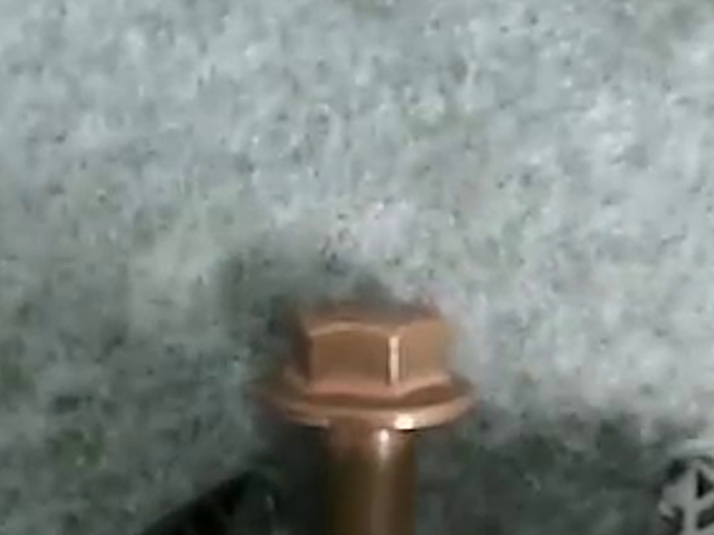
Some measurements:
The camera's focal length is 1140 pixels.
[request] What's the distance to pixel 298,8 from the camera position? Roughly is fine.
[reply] 11 cm
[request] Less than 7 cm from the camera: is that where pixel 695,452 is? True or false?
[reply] false
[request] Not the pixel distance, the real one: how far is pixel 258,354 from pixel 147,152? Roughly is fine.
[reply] 2 cm
